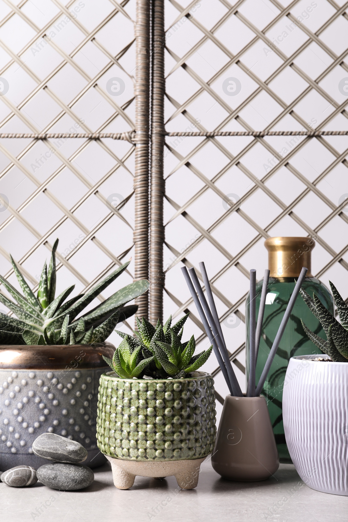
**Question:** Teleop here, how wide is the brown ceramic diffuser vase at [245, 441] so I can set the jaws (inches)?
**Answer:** 2.2 inches.

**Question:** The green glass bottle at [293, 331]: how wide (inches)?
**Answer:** 3.2 inches.

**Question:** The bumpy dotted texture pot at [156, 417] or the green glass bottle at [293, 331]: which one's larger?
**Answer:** The green glass bottle.

